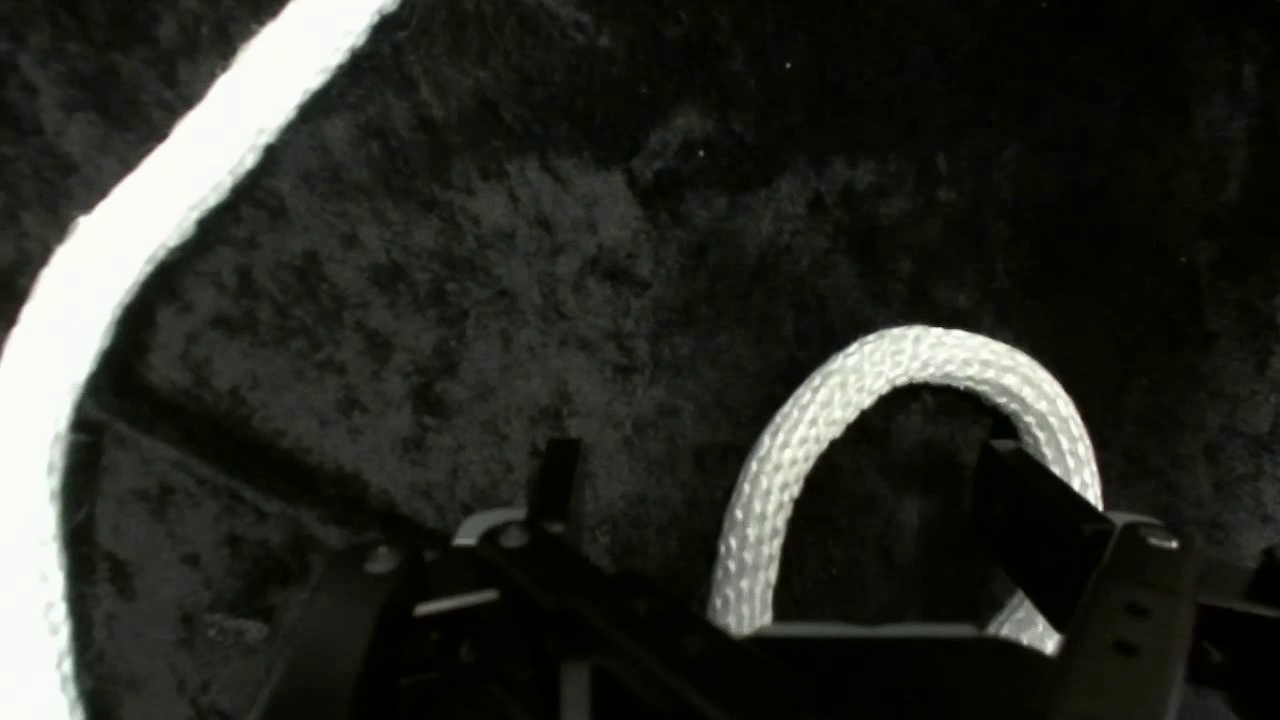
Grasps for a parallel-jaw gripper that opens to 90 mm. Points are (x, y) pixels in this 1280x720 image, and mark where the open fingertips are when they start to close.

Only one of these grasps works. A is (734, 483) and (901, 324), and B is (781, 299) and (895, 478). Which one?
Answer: B

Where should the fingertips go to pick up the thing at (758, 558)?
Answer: [[806, 308], [874, 467]]

